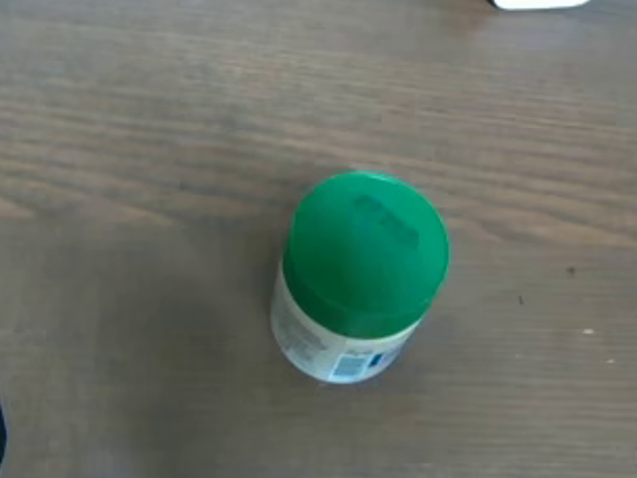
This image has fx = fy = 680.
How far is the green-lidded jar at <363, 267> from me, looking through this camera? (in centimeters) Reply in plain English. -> Measured from the camera, the green-lidded jar at <363, 267> is 26.6 cm away.
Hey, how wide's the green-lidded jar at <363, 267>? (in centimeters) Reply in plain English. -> The physical width of the green-lidded jar at <363, 267> comes out to 5.9 cm.
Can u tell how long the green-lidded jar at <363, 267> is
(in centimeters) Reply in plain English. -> The real-world length of the green-lidded jar at <363, 267> comes to approximately 9.9 cm.
